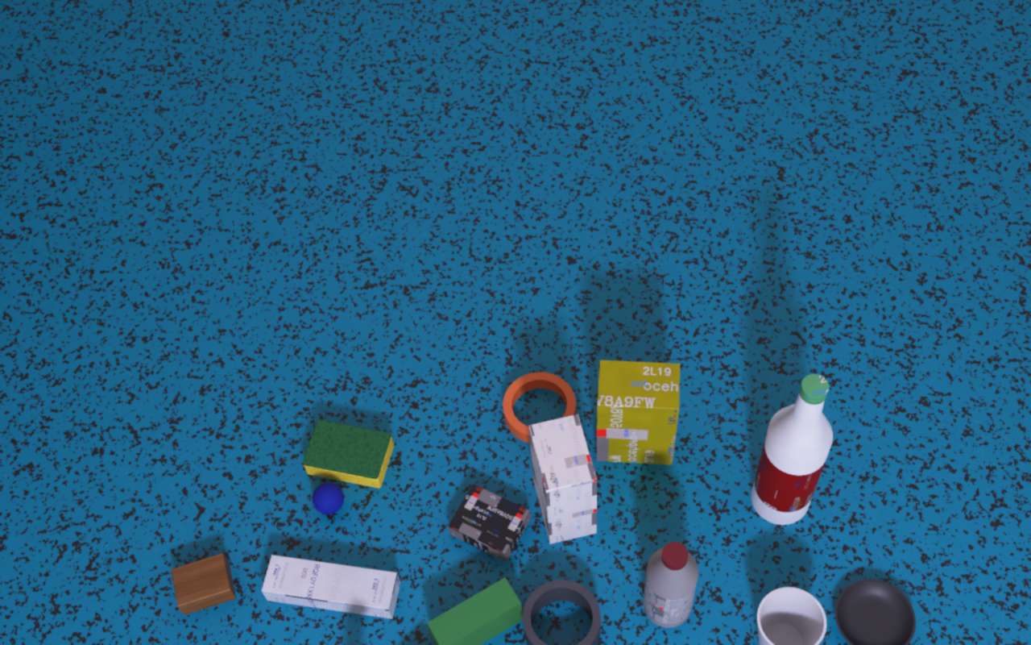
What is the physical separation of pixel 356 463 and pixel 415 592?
19.0cm

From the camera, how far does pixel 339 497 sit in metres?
1.622

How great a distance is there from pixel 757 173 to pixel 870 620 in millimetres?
718

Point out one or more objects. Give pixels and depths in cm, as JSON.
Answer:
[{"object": "bottle", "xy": [793, 455], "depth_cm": 144.5}]

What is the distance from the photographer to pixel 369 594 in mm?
1544

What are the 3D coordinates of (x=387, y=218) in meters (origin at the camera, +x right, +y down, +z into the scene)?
(-0.198, -0.160, 1.906)

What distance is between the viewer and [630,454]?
164.1 centimetres

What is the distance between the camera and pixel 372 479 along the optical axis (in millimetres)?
1640

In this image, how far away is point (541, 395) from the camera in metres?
1.726

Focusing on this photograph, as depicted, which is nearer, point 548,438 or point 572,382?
point 548,438

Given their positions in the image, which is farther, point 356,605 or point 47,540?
point 47,540

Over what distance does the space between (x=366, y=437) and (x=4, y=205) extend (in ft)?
2.489

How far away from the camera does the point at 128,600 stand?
1.595 metres

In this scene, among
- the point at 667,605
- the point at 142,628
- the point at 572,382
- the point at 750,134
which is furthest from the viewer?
the point at 750,134

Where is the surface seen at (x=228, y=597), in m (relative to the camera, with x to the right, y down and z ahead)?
(-0.367, 0.351, 1.576)

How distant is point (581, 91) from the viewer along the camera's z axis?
202.6cm

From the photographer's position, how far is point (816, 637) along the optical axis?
1461 mm

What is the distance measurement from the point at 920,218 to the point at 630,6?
0.629 metres
